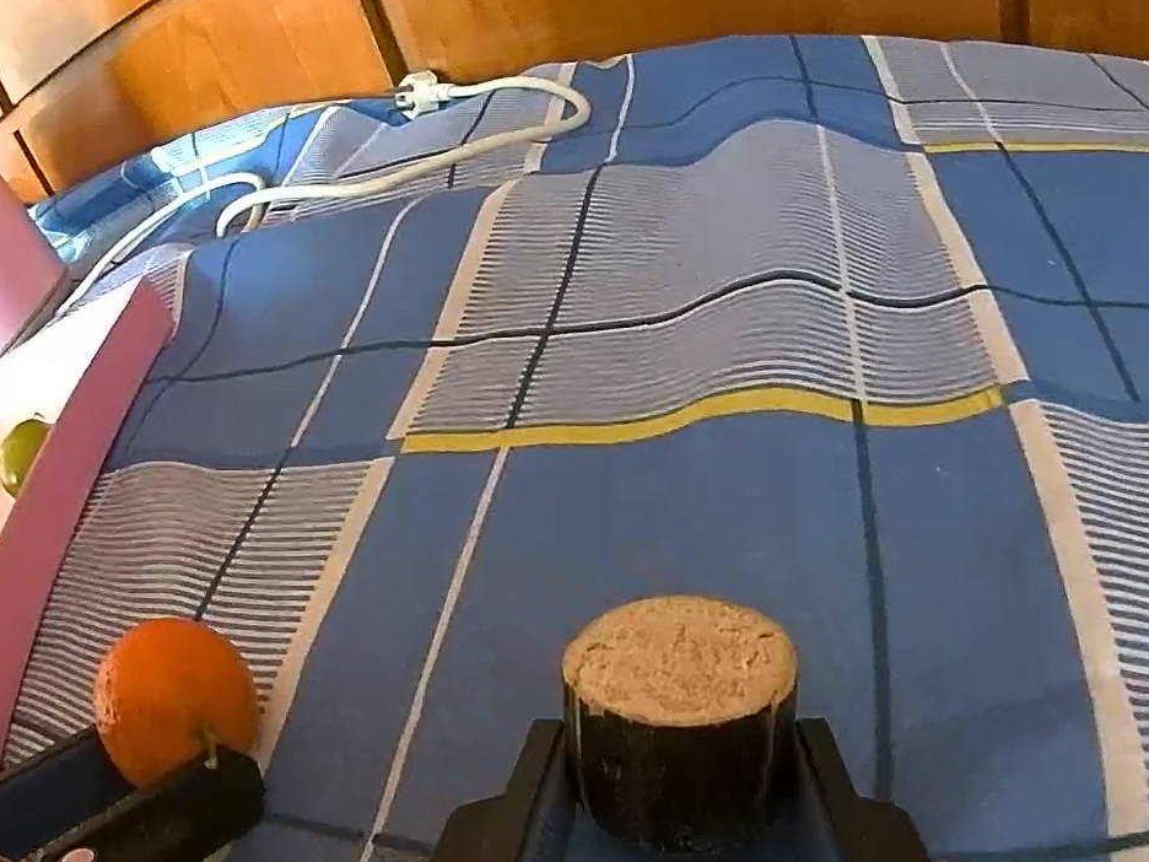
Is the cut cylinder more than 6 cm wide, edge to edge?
No.
